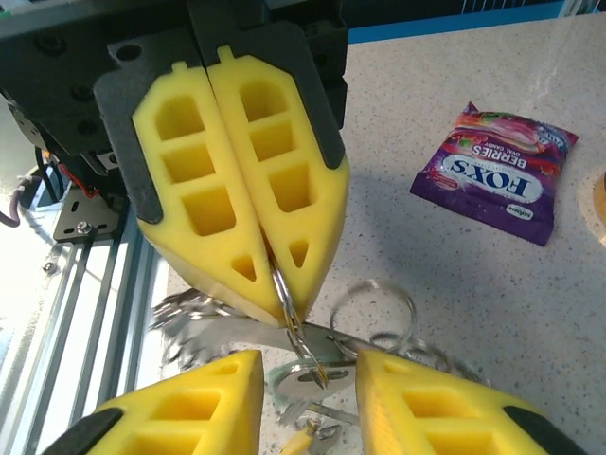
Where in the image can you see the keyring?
[238, 330]

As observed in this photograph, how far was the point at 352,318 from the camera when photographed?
317 millimetres

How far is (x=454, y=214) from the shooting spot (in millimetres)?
377

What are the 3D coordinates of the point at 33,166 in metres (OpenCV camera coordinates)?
(-0.347, -0.083, 0.470)

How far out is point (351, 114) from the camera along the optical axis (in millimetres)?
488

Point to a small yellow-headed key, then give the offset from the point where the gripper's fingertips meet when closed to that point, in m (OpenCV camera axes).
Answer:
(301, 439), offset (-0.003, 0.112, 0.166)

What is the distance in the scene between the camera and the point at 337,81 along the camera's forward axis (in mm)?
139

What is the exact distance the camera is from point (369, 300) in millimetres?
326

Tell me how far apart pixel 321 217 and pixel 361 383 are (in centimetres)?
4.0

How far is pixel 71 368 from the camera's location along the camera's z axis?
0.305 meters

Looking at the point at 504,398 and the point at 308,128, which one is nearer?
the point at 504,398

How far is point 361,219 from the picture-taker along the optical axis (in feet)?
1.250

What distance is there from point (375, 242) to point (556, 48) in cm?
46.3

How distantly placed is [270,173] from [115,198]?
1.240 feet

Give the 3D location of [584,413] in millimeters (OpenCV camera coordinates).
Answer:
(200, 130, 262)

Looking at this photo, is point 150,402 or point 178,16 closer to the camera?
point 150,402

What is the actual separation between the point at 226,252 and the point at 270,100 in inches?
1.59

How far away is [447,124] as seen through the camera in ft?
1.520

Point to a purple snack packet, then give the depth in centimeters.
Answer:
(497, 174), 37.1 centimeters

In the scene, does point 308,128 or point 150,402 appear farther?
point 308,128
